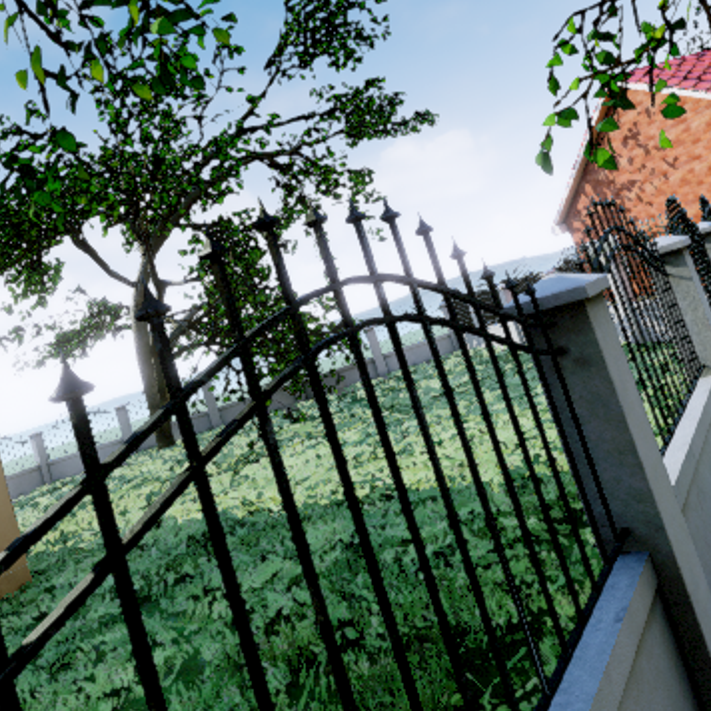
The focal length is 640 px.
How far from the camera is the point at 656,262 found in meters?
5.98

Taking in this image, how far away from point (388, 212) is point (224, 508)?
10811mm

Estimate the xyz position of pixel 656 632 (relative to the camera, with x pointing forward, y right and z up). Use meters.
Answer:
(3.13, 1.33, -1.21)

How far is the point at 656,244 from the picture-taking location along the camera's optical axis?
20.2 ft

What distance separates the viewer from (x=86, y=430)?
1.15m

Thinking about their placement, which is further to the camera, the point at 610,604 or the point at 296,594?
the point at 296,594

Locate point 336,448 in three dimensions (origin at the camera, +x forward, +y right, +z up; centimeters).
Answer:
(169, -5, -23)

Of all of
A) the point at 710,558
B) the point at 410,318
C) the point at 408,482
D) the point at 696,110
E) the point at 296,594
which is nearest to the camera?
the point at 410,318

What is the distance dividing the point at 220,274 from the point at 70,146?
185 centimetres

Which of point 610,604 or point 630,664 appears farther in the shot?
point 610,604

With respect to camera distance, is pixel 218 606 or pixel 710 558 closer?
pixel 710 558

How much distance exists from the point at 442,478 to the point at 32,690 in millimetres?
6300

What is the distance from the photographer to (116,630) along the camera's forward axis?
713 cm

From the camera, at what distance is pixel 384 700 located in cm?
421

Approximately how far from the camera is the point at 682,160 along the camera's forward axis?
16449 mm

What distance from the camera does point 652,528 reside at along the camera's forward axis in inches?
129

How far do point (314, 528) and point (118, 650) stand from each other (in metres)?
2.84

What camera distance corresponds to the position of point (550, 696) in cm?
228

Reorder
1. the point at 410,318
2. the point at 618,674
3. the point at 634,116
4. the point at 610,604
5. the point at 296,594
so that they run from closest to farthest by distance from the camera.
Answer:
the point at 410,318 < the point at 618,674 < the point at 610,604 < the point at 296,594 < the point at 634,116

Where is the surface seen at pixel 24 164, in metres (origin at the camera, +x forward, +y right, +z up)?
(3.20, -1.76, 1.02)

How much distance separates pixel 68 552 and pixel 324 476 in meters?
4.90

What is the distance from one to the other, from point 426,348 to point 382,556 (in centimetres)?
2247

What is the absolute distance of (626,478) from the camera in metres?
3.28
